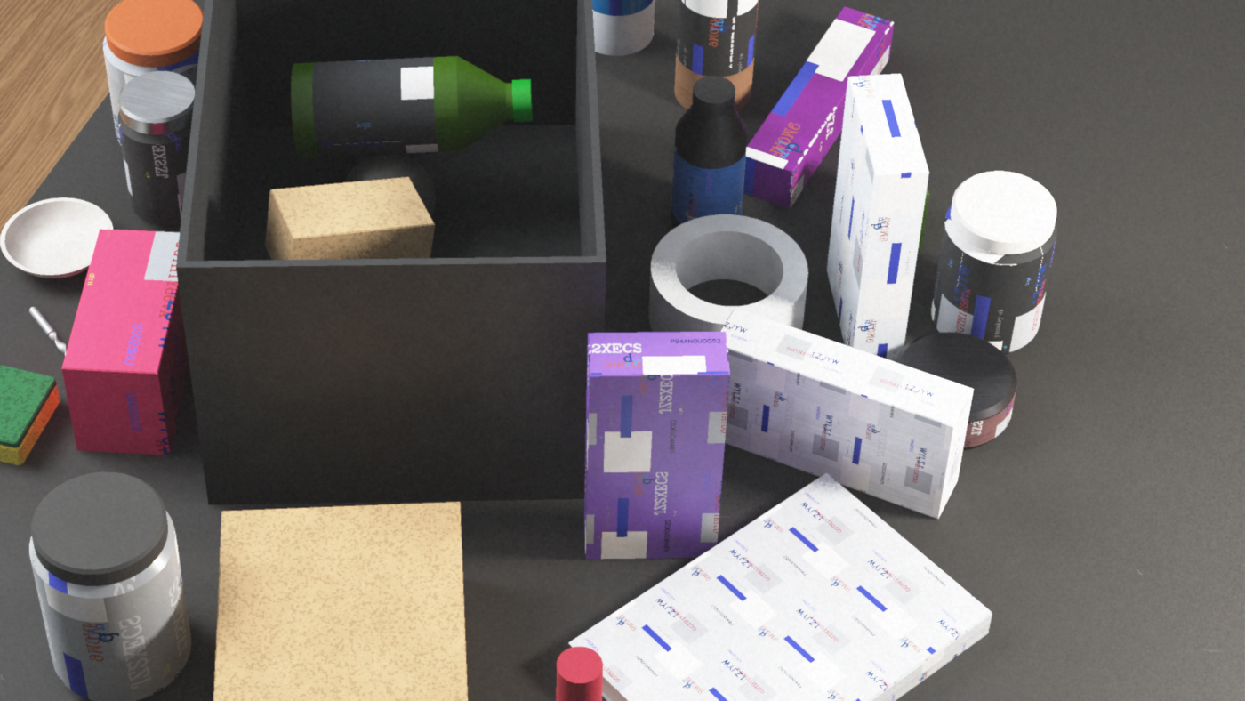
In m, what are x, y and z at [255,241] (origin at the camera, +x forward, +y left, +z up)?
(1.924, 0.267, 0.079)

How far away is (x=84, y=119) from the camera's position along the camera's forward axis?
3.338 meters

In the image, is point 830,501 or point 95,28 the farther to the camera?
point 95,28

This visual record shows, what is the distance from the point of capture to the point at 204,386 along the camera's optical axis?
1.670m

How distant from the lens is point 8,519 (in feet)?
5.709

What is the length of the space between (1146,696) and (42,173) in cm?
196.5

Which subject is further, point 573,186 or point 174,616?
point 573,186

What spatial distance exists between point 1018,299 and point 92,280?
0.632 m

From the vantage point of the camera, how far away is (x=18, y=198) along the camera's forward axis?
10.611 ft

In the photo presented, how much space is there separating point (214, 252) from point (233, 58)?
202 millimetres

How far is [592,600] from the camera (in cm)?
170.4

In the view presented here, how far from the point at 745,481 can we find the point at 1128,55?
55.6 cm

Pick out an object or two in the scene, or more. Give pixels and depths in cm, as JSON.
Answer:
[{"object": "box", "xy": [814, 108], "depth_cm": 198.8}]

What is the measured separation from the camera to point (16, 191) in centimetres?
324.3

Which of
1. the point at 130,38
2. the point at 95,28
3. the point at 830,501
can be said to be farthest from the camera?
the point at 95,28

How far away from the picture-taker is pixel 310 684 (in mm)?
1557

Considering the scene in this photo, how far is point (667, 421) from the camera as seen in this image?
163.4 centimetres

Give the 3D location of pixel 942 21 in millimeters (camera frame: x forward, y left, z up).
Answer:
(2123, -257, 264)
